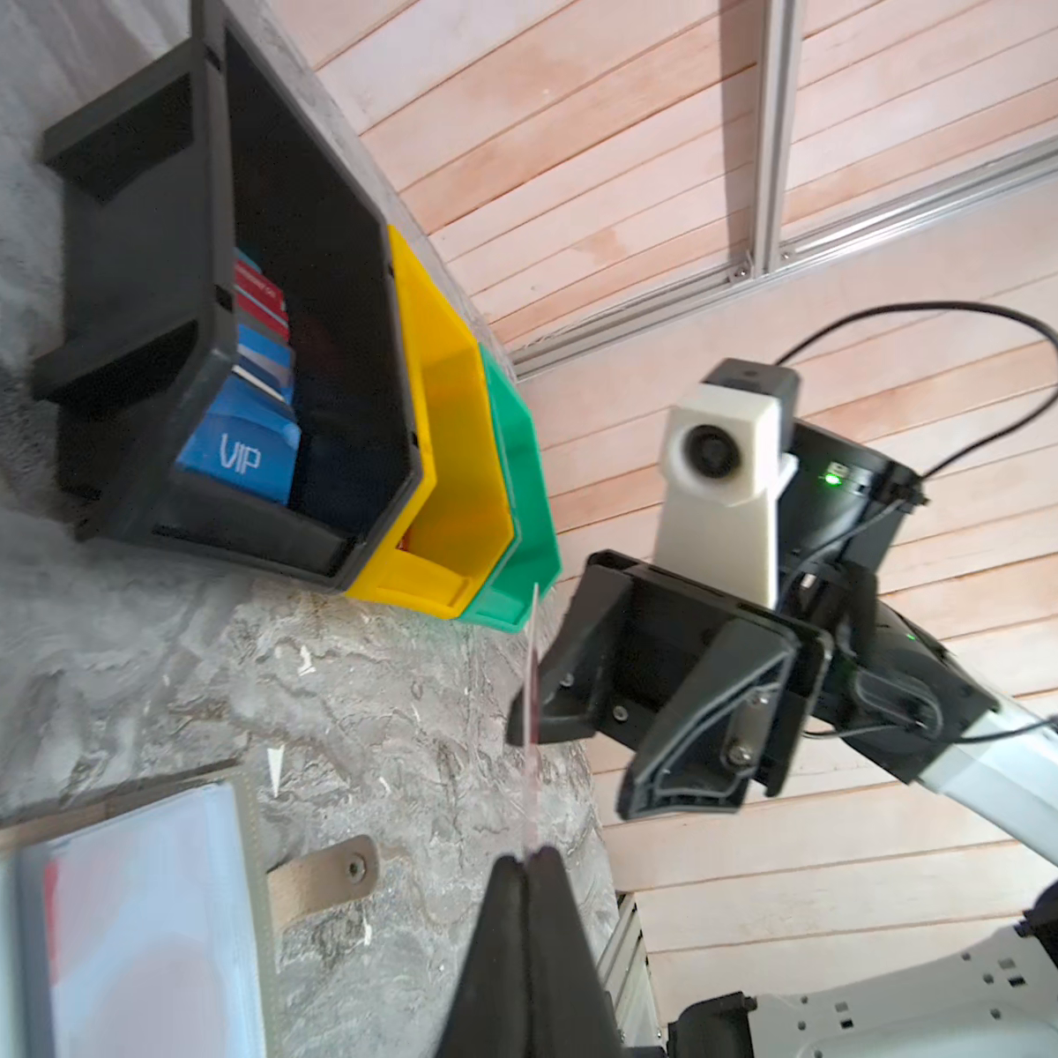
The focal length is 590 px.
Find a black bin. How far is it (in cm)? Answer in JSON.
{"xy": [198, 167], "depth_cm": 18.6}
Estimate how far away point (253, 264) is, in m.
0.306
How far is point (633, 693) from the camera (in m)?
0.249
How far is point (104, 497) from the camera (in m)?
0.173
